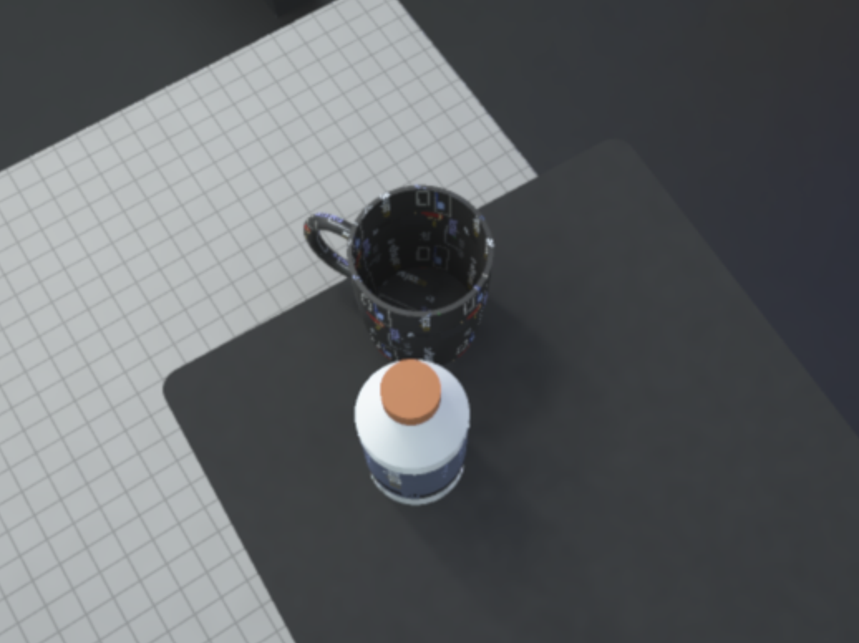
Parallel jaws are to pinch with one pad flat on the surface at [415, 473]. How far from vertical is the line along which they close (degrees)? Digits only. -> 88
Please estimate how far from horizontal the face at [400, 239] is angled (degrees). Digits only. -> 87
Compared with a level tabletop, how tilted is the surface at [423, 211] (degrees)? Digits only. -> 89
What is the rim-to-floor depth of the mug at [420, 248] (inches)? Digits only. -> 3.6
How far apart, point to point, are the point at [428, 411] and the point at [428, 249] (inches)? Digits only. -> 7.0
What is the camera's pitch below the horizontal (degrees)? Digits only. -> 67
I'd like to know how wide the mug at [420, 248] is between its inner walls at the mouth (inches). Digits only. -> 3.0
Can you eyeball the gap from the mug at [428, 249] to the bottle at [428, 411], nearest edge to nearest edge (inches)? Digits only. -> 0.9
